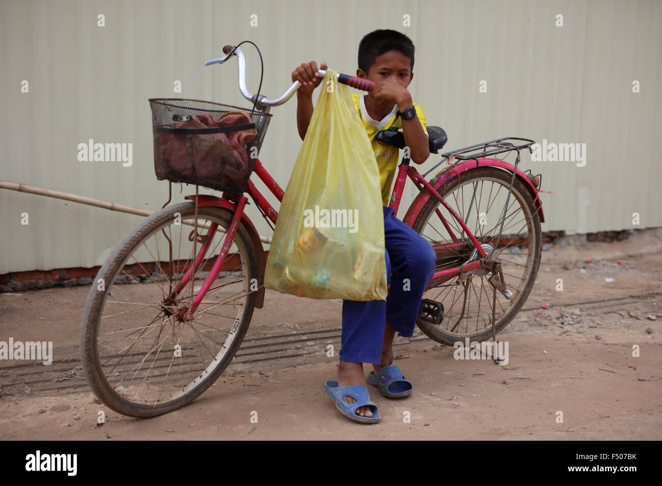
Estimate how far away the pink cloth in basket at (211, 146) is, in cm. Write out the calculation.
Edge pixels: (154, 134), (256, 134)
Real size ≈ 36.2 cm
Apparent size = 256 − 154 = 102 px
Focal length ≈ 630 px
Distance = focal length × real size ÷ apparent size = 630 × 36.2 ÷ 102 = 223.6 cm
